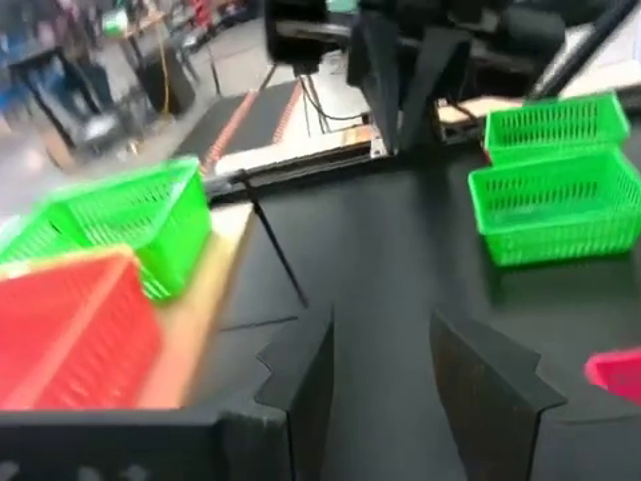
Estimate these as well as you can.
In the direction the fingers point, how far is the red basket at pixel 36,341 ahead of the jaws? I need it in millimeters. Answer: 156 millimetres
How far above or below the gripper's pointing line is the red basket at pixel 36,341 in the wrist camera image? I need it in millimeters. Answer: 108 millimetres down
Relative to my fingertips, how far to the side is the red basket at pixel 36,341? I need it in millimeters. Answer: 222 millimetres left
